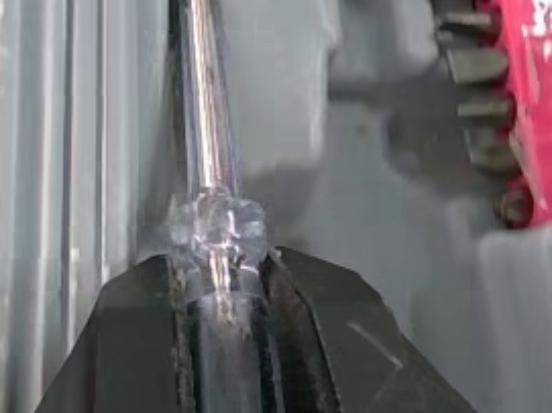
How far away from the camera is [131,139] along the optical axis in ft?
0.327

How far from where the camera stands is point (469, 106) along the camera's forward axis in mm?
125

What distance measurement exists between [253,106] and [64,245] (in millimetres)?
34

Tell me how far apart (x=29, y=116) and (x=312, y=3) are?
45 millimetres

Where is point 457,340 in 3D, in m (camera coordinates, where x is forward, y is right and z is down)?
(0.118, 0.025, 0.019)

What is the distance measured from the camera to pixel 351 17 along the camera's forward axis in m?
0.131

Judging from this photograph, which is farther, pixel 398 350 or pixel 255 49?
pixel 255 49

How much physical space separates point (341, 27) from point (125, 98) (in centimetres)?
3.6

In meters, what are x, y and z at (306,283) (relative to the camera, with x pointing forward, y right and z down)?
(0.088, 0.003, 0.008)

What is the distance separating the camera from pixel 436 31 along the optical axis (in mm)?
129

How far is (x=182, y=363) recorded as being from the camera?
0.245 ft

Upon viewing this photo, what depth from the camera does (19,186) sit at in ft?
0.308

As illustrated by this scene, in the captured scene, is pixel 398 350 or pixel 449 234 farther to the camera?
pixel 449 234

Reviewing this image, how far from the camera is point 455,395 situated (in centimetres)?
7.3

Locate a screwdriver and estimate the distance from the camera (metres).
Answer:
(206,133), 0.107 metres

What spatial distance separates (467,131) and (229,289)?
0.054m

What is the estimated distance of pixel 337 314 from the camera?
0.266 ft

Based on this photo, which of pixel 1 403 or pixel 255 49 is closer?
pixel 1 403
